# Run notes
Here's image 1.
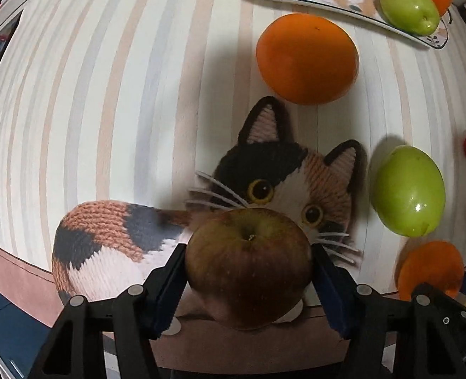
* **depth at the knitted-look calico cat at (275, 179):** 13.9 centimeters
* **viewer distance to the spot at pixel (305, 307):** 14.2 centimeters
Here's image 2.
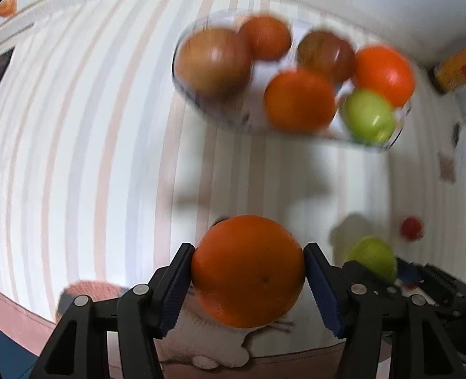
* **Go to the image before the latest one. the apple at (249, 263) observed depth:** 8.2 centimeters
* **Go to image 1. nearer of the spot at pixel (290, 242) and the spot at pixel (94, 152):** The spot at pixel (290, 242)
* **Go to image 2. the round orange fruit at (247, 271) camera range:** 9.0 centimeters
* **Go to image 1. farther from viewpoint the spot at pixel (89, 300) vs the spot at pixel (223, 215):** The spot at pixel (89, 300)
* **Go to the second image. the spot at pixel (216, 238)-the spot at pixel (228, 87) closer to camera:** The spot at pixel (216, 238)
